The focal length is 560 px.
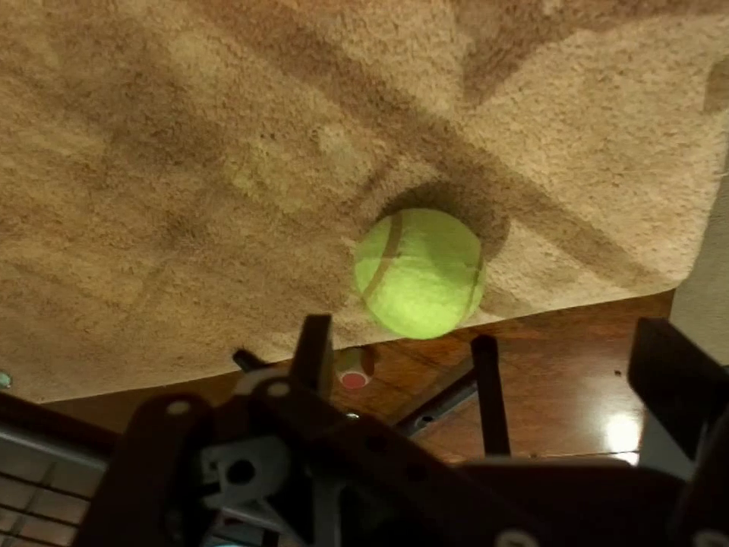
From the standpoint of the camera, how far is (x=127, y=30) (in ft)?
0.75

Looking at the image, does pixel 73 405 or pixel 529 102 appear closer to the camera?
pixel 529 102

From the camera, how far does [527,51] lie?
0.727 feet

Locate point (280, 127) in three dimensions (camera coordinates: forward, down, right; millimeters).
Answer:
(252, -66, -38)

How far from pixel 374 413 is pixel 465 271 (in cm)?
20.8

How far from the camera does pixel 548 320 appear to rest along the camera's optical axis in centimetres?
33.6

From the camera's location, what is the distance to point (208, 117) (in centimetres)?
25.2

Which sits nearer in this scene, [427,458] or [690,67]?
[427,458]

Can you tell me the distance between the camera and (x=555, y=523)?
0.08 m

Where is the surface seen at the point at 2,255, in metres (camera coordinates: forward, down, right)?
(0.320, -0.010, -0.205)

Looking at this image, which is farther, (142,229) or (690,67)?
(142,229)

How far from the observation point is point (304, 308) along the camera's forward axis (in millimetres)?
335

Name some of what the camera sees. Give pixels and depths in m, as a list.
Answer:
- ball (420, 274): 0.241 m

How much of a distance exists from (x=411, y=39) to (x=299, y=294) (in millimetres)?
159

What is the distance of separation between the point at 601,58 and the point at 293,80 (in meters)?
0.13

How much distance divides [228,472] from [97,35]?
0.20 meters

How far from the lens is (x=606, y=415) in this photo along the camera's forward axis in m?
0.40

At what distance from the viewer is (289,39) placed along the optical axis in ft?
0.74
